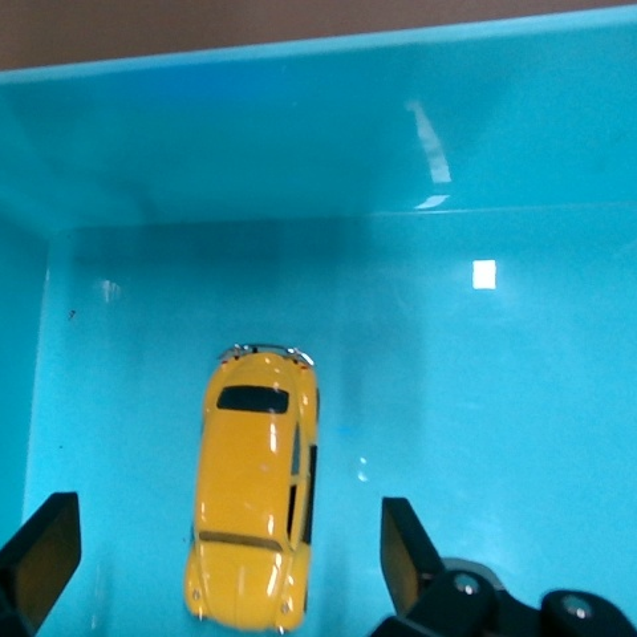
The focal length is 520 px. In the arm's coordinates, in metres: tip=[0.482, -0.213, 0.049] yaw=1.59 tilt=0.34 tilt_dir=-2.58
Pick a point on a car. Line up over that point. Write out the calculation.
Car: at (246, 583)
Where the gripper would land: (246, 498)
Offset right in the picture ≈ -0.001 m
Offset up in the picture ≈ -0.030 m
Picture right, in the arm's axes = (cos(yaw), sin(yaw)) = (cos(1.59), sin(1.59)) = (-0.019, 1.000)
Picture up, in the arm's axes = (-sin(yaw), cos(yaw)) = (-1.000, -0.019)
Move = offset right × picture right + offset up × picture up = -0.001 × (-0.019, 1.000) + (-0.030) × (-1.000, -0.019) = (0.030, 0.000) m
Target = tip + move = (0.482, -0.213) + (0.030, 0.000) = (0.512, -0.213) m
Distance to move = √(0.030² + 0.000²) = 0.030 m
Lined up before the move (within 0.02 m)? 0.030 ≥ 0.02, so no
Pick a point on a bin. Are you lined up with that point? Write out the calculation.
Bin: at (443, 211)
Where the gripper would land: (246, 498)
Offset right in the picture ≈ 0.081 m
Offset up in the picture ≈ 0.114 m
Picture right, in the arm's axes = (cos(yaw), sin(yaw)) = (cos(1.59), sin(1.59)) = (-0.019, 1.000)
Picture up, in the arm's axes = (-sin(yaw), cos(yaw)) = (-1.000, -0.019)
Move = offset right × picture right + offset up × picture up = 0.081 × (-0.019, 1.000) + 0.114 × (-1.000, -0.019) = (-0.116, 0.079) m
Target = tip + move = (0.482, -0.213) + (-0.116, 0.079) = (0.366, -0.134) m
Distance to move = √((-0.116)² + 0.079²) = 0.140 m
Lined up (within 0.02 m)? 0.140 ≥ 0.02, so no
